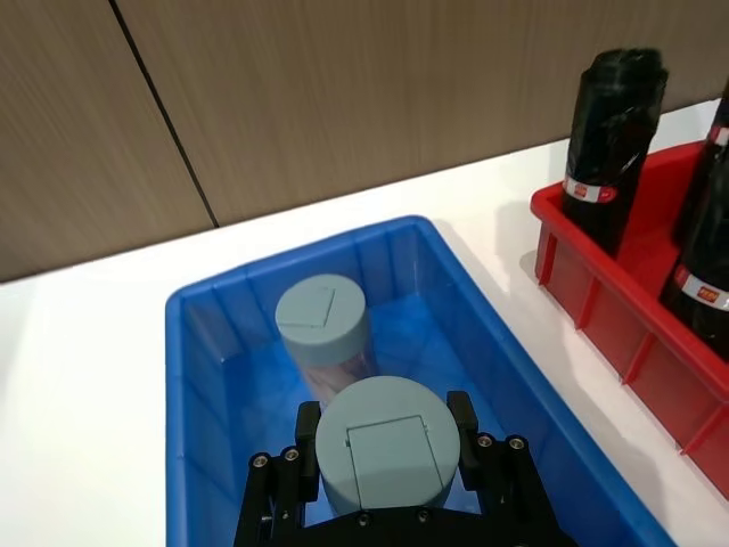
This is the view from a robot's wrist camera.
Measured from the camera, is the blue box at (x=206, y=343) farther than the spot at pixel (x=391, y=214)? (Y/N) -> N
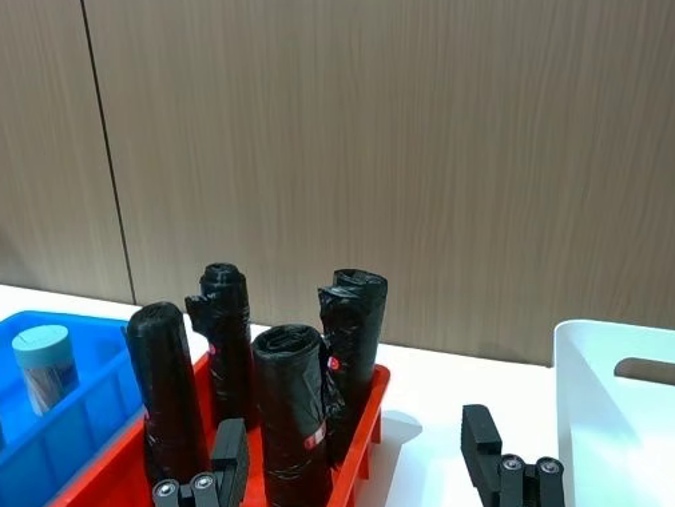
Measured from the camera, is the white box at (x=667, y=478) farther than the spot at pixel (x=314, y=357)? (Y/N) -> Y
